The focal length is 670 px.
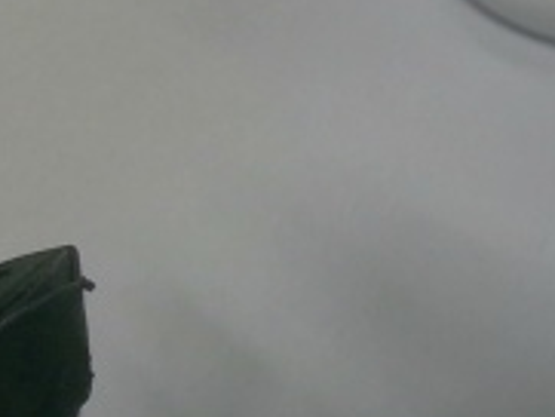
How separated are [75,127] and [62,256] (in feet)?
0.383

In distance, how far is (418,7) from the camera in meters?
0.205

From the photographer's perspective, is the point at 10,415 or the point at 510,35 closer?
the point at 10,415

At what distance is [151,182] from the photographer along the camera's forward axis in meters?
0.177

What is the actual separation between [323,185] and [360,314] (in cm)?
3.8

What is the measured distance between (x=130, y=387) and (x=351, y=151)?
0.078 metres

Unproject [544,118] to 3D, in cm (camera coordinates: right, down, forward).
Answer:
(7.0, -2.4, 16.9)

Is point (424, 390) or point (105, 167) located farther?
point (105, 167)

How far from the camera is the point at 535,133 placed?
166mm

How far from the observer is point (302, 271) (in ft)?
0.499

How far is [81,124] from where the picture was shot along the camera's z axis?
195 mm

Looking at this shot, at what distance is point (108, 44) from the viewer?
216 millimetres

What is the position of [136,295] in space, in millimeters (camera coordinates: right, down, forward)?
(-32, 20, 156)

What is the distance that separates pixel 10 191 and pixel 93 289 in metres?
0.043

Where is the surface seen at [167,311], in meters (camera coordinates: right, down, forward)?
(-0.024, 0.023, 0.151)

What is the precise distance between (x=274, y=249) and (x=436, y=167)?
46 mm

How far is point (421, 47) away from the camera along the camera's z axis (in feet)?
0.634

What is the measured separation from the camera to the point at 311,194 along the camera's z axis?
166 mm

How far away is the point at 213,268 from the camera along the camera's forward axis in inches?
6.16

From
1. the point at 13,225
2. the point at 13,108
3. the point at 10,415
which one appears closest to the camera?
the point at 10,415

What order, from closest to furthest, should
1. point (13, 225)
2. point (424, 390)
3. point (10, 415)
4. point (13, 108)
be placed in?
point (10, 415), point (424, 390), point (13, 225), point (13, 108)

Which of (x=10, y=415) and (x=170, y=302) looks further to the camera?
(x=170, y=302)

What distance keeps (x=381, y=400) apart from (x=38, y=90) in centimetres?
14.0
